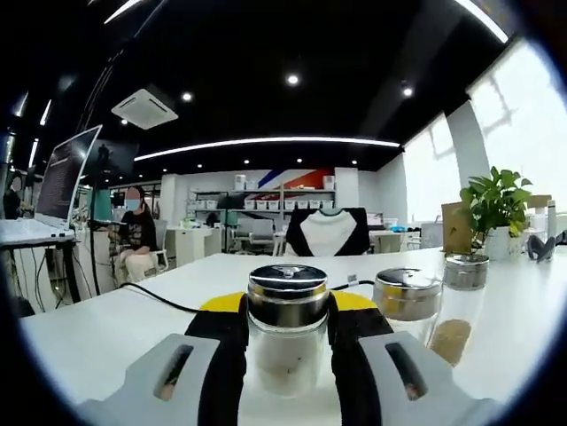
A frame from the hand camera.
How far off is the point at <172, 257> from whoever took this picture? [meters] Answer in a sentence.
=> The z-distance from the camera to the point at <172, 257> is 2.73 m.
Say the depth of the upright seasoning bottle at <287, 328>. [meters] Answer in a sentence.
=> Seen from the camera, the upright seasoning bottle at <287, 328> lies at a depth of 0.08 m.
Estimate the distance between the camera and the point at <291, 124>. [meters] Answer in a sentence.
=> The camera depth at the point at <291, 124> is 3.54 m.
which one is more distant the point at <245, 216> or the point at <396, 207>
Answer in a sentence.
=> Seen from the camera, of the point at <245, 216> and the point at <396, 207> the further one is the point at <245, 216>.
What distance is the point at <340, 206> from the camera at? [meters] Answer in a sentence.
=> From the lens, the point at <340, 206> is about 4.87 m away.
Estimate the distance between the camera and the point at <151, 253>. [meters] Answer in a sentence.
=> The point at <151, 253> sits 1.37 m from the camera.
Determine the distance from the upright seasoning bottle at <287, 328> to the point at <172, 257>. [meters] Answer in a sentence.
=> The straight-line distance between the upright seasoning bottle at <287, 328> and the point at <172, 257> is 3.43 m.
distance from camera to the point at <266, 311>? [meters] Answer in a sentence.
=> The estimated depth of the point at <266, 311> from the camera is 0.09 m.
